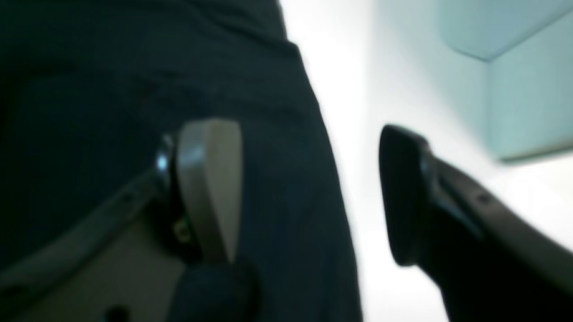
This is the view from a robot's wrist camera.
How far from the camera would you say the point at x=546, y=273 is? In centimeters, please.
5.2 centimeters
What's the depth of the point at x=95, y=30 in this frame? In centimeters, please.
22.9 centimeters
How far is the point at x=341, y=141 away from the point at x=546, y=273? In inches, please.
8.0 inches
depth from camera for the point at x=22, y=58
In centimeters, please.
21.4 centimeters
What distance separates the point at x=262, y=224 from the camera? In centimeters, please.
22.5 centimeters
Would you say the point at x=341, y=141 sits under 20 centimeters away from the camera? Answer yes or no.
No
